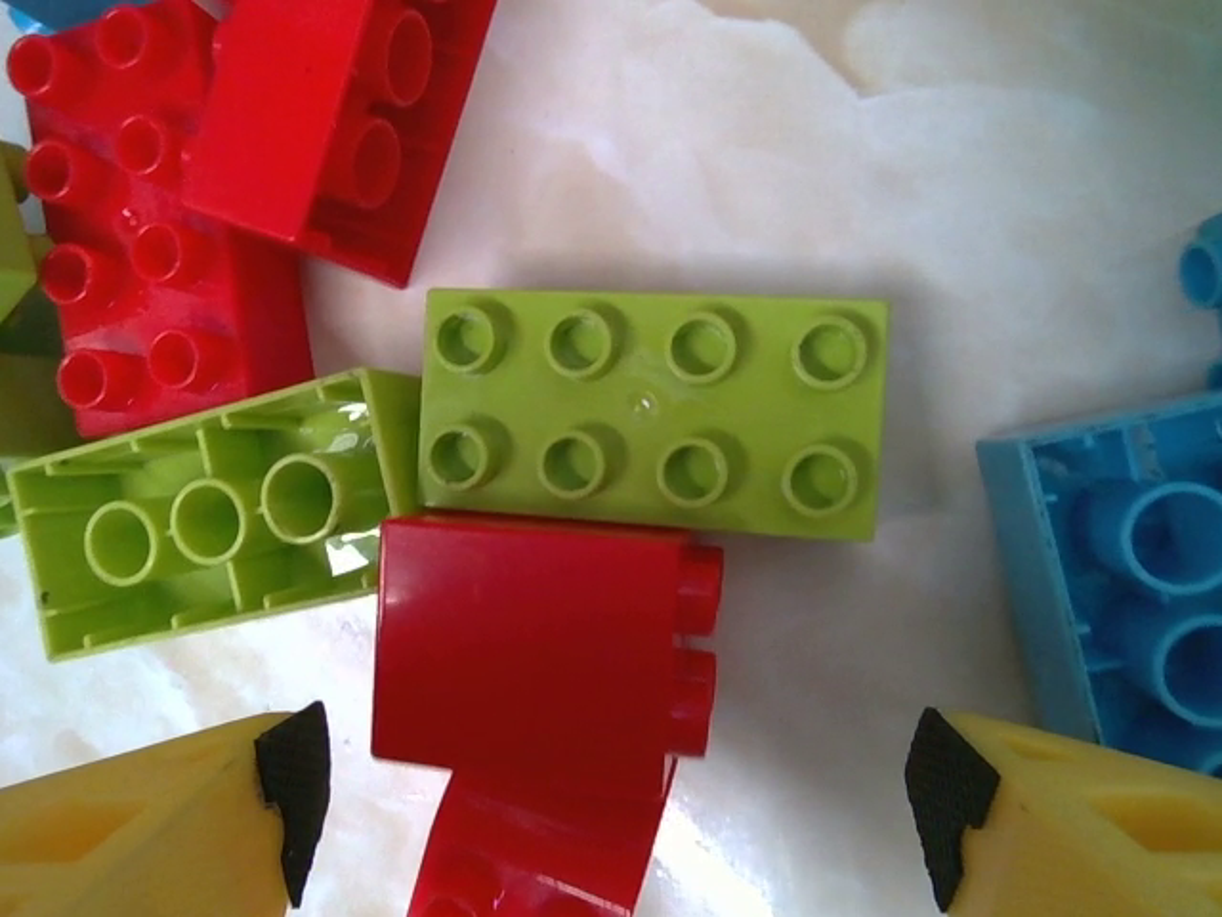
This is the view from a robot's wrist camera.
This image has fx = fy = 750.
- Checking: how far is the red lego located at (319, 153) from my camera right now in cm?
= 9.7
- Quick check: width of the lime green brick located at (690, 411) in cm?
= 3.0
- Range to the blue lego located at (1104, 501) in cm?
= 9.3
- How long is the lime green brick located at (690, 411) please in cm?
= 6.2
